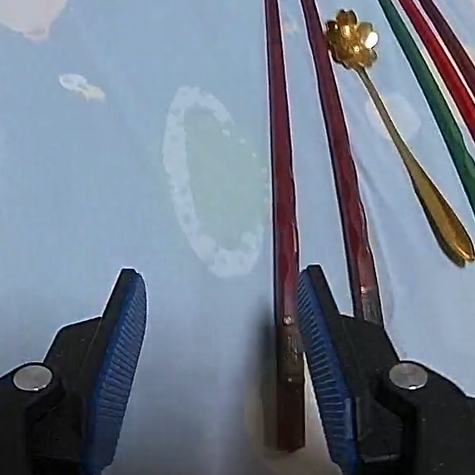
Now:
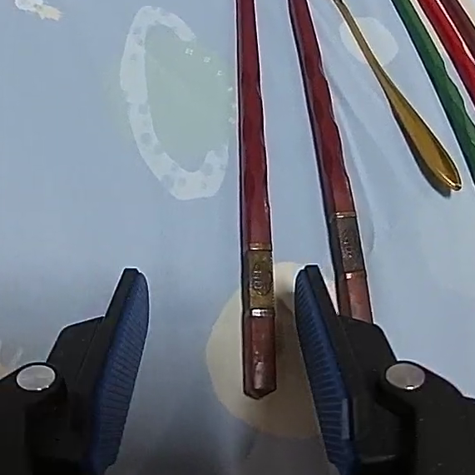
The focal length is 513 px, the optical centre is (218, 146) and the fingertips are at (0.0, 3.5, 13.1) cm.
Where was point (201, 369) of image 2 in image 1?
[238, 430]
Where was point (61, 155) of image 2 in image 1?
[109, 234]
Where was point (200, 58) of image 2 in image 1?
[236, 139]
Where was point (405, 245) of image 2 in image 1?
[423, 313]
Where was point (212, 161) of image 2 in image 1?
[249, 240]
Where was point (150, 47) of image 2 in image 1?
[189, 128]
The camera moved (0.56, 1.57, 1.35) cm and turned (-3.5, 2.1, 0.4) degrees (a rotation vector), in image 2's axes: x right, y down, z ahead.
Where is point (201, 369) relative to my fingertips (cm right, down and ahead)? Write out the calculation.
Same point in image 1: (238, 430)
Lens distortion: too large to triangulate
Depth by eye ≈ 12.0 cm
Right of the camera ≈ -0.4 cm
Down from the camera ≈ 5.6 cm
From the fingertips = (right, down, depth) - fingertips = (-0.4, 5.6, 12.0) - (0.0, 3.5, 13.1) = (-0.4, 2.1, -1.1) cm
Would closing now pinch that exact spot? maybe
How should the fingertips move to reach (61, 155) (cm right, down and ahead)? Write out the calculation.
Same point in image 1: (109, 234)
Lens distortion: small
Corrected for the turn = (109, 234) rotated by (3.5, -2.1, -0.4) degrees = (91, 203)
Parallax in y = 203 - 155 = 48 px
Pixels from centre = 203 - 146 = 57 px
Depth = (focal length × move down - pixels from centre × move ahead) / parallax = (513 × 1.57 - 57 × 1.35) / 48 = (805.41 - 76.95) / 48 = 728.46 / 48 = 15.2 cm
Right of the camera ≈ -4.8 cm
Down from the camera ≈ 0.3 cm
From the fingertips = (right, down, depth) - fingertips = (-4.8, 0.3, 15.2) - (0.0, 3.5, 13.1) = (-4.8, -3.2, 2.1) cm
Would closing now pinch that exact spot? no
